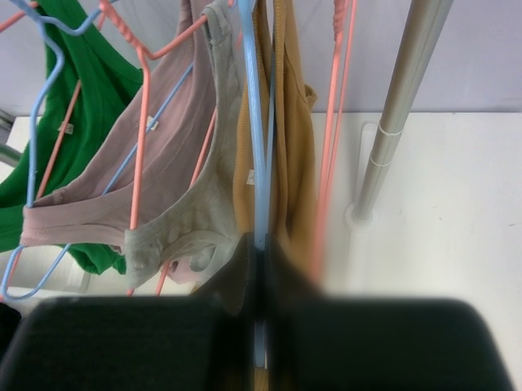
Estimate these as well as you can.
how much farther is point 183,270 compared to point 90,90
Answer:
15.9 cm.
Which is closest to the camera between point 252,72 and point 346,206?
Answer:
Point 252,72.
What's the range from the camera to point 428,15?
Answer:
16.7 cm.
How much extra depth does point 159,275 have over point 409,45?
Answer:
39.9 cm.
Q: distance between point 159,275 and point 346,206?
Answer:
36.5 cm.
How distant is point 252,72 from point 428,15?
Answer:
10.8 cm.
